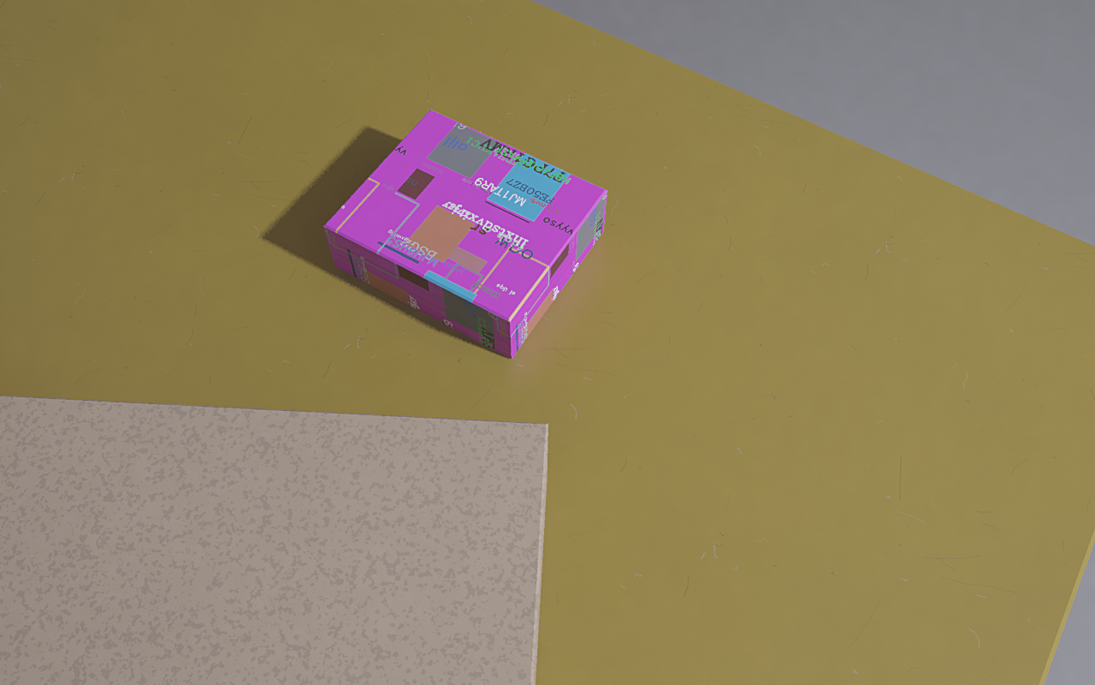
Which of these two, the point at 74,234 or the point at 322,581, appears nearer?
the point at 322,581

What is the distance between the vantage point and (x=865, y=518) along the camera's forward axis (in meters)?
0.354

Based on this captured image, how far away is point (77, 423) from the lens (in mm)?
320

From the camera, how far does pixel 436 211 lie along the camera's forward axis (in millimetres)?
390

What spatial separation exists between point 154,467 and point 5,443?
5.0cm

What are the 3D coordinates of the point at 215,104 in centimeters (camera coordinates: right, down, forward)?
(-15.5, -11.0, 45.8)

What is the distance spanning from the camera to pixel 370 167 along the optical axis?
43.9 centimetres

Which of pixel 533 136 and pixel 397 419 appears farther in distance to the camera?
pixel 533 136

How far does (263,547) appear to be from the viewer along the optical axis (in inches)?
11.74

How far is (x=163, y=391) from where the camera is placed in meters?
0.378

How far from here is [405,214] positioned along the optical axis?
0.389m

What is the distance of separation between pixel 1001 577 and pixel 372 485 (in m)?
0.219

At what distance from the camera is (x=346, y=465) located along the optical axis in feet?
1.026

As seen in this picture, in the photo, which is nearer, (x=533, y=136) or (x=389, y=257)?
(x=389, y=257)

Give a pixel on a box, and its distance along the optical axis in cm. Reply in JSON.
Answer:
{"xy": [468, 231], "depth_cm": 38.5}

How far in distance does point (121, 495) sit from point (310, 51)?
0.255m

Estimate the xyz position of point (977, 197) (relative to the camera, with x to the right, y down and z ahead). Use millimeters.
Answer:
(189, -64, 433)

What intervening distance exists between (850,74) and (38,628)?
4.950ft
